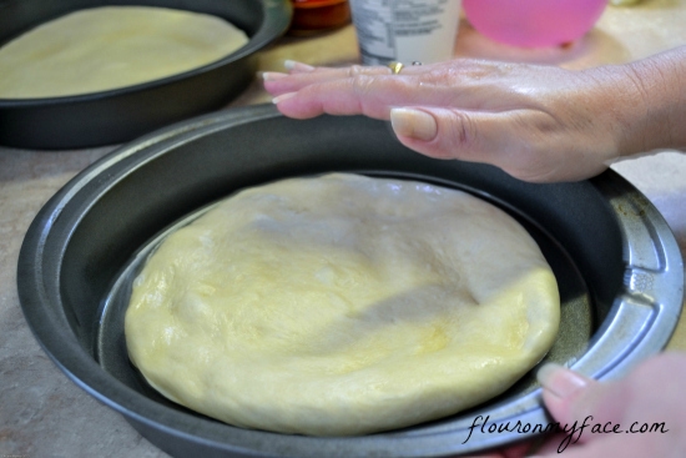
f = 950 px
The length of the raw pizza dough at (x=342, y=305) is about 18.0 cm.
